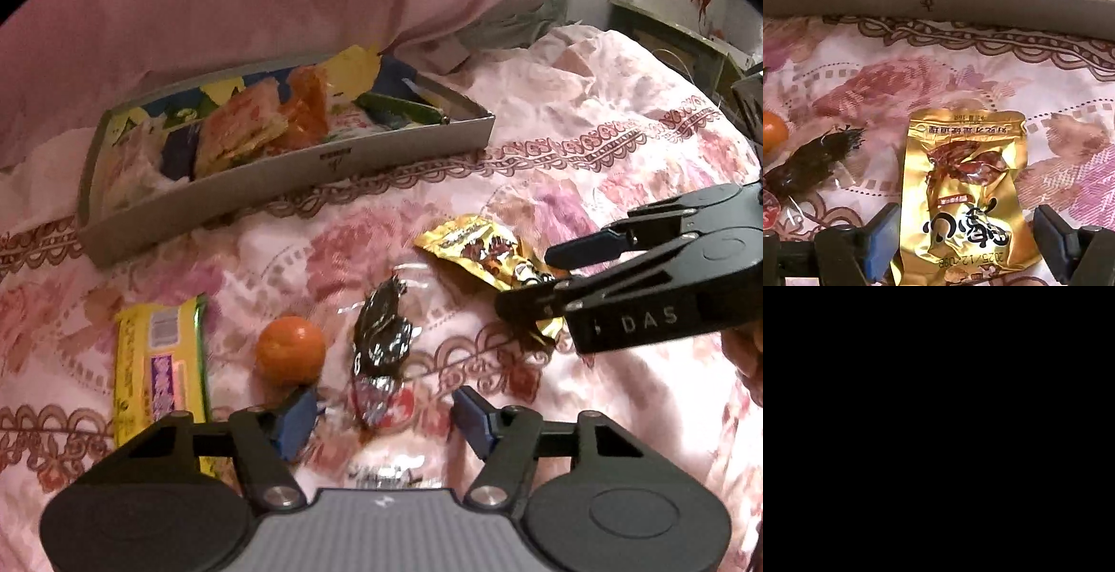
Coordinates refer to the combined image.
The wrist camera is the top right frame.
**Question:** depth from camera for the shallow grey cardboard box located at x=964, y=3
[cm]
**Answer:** 23.4 centimetres

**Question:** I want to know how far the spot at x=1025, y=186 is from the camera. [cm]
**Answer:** 17.1 centimetres

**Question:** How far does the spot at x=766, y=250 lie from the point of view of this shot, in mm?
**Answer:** 81 millimetres

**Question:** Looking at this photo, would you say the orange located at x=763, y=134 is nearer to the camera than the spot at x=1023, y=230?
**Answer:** nope

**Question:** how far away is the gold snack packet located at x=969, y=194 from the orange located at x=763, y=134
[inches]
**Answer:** 5.4 inches

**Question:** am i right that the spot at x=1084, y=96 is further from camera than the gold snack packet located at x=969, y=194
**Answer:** yep

